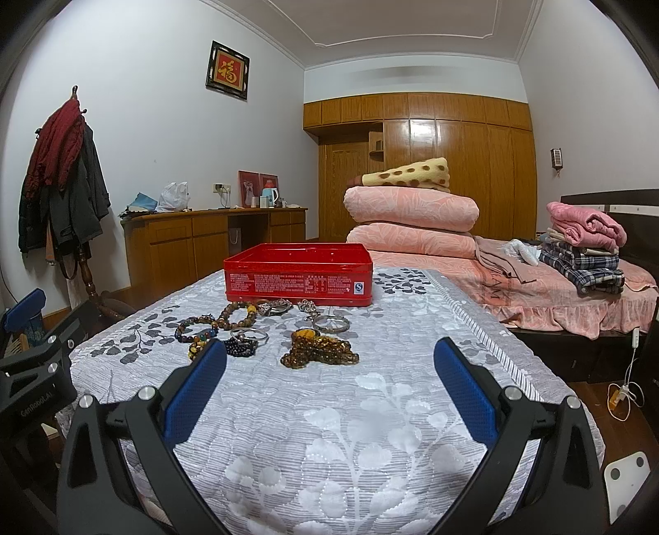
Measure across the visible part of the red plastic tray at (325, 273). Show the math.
Actual size ≈ 23.7 cm
Edge pixels: (224, 273), (372, 275)
Size in the image = √((372 − 224)² + (275 − 273)²) = 148 px
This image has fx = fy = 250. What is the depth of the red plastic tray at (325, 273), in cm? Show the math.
Depth = focal length × actual size / size in the image = 250 × 23.7 / 148 = 40.0 cm
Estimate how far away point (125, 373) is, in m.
0.176
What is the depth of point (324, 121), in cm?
347.5
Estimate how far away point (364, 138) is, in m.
3.726
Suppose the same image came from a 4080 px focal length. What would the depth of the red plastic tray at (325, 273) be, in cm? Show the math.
Depth = focal length × actual size / size in the image = 4080 × 23.7 / 148 = 653.4 cm
